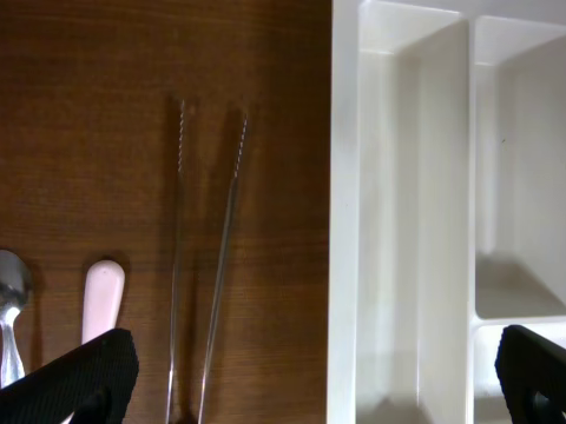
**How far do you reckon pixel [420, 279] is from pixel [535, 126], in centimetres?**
about 14.5 cm

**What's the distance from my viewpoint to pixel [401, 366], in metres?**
about 0.273 m

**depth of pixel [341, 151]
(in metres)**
about 0.222 m

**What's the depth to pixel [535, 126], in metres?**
about 0.269 m

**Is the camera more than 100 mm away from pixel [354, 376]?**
yep

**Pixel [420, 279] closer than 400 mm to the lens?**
yep

